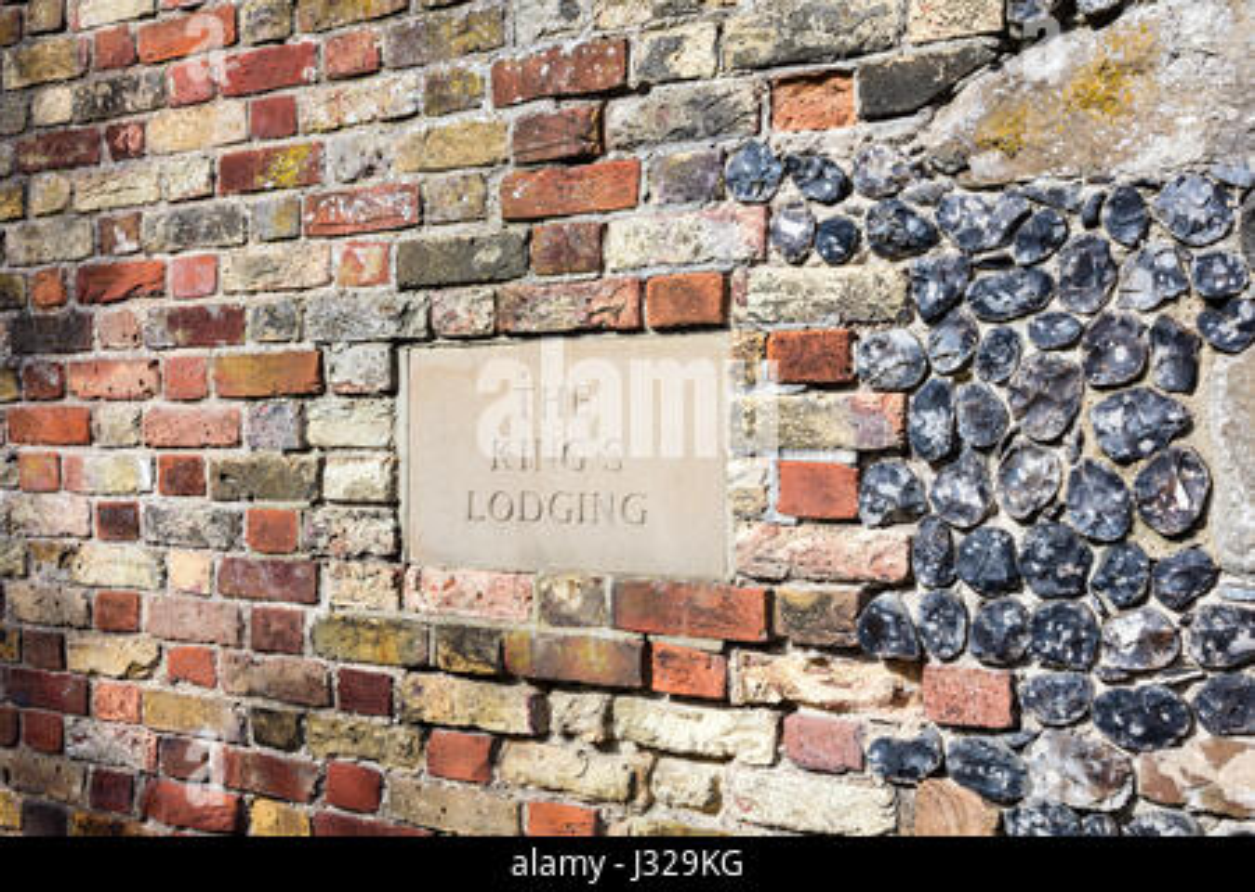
Camera-to-dark flint stone at pixel (1142, 717) range (metres)?

1.89 m

How far away from the viewer does the red brick at pixel (690, 609) sit (metres)?

2.09 m

If I'm looking through this camera, how far away is the engraved stone tablet at pixel (570, 455) (metres)?

2.17 m

What's the camera's distance to point (520, 411) (metres)?

2.20 m

What distance is point (595, 160) from the camera at (metres)?

2.14 m

